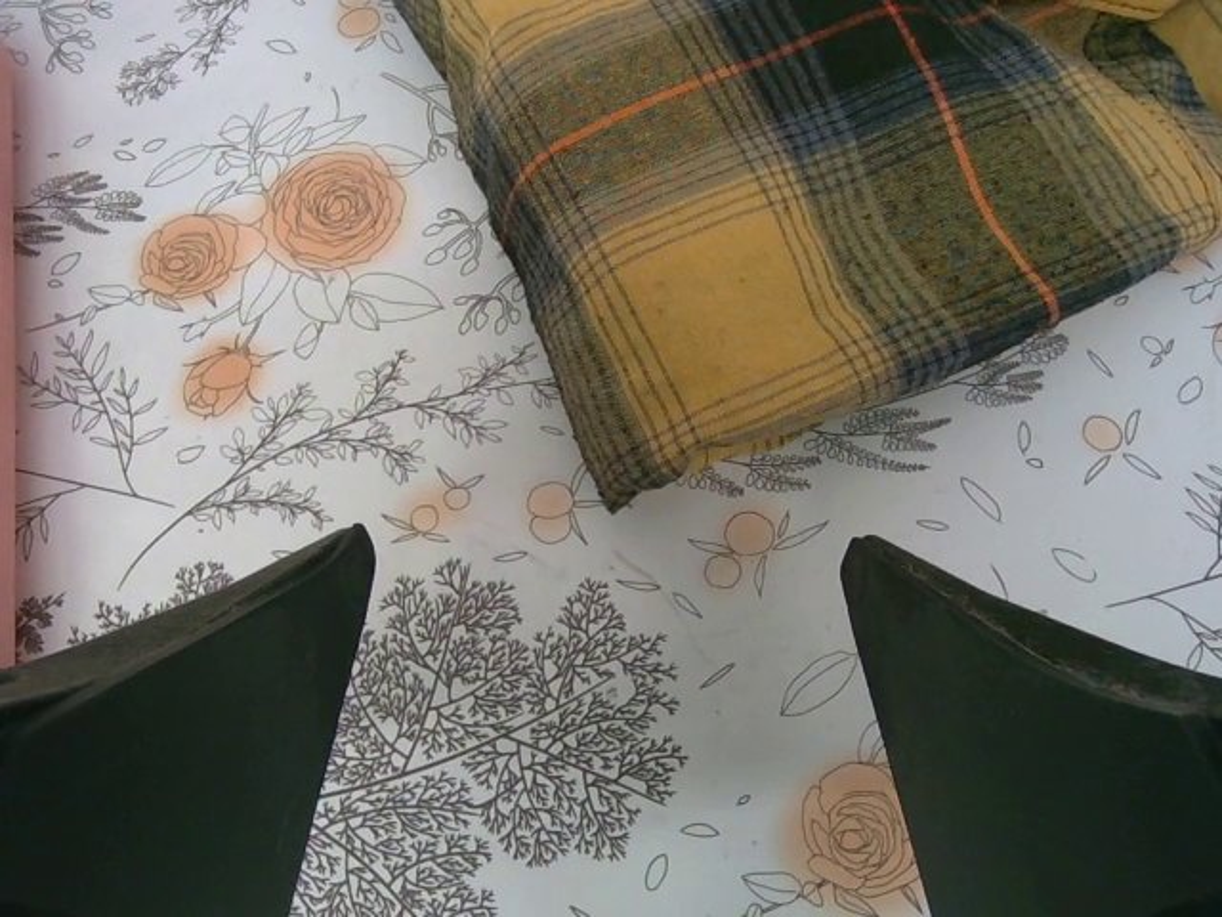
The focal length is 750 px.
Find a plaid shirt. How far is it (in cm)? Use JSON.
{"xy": [778, 211], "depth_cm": 16.1}
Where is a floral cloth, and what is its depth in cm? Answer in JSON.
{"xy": [608, 715], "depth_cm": 16.6}
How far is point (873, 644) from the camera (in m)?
0.133
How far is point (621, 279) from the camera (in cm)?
15.6
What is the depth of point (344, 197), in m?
0.207
